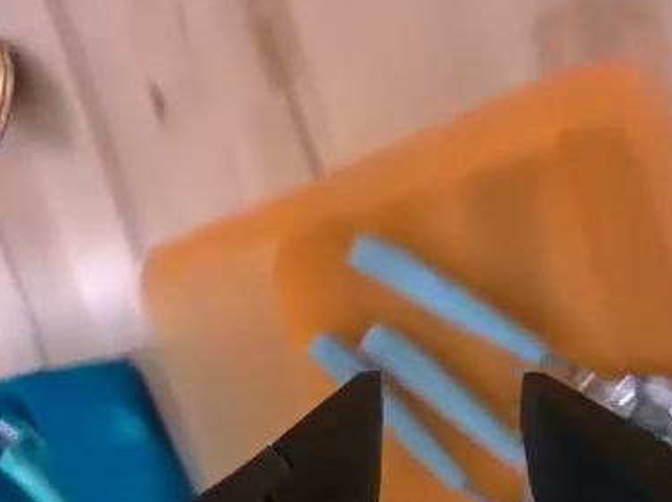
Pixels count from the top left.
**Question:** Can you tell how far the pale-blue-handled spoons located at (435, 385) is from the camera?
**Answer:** approx. 0.246 meters

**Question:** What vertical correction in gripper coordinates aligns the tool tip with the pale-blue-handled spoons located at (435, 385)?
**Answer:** 0.065 meters down

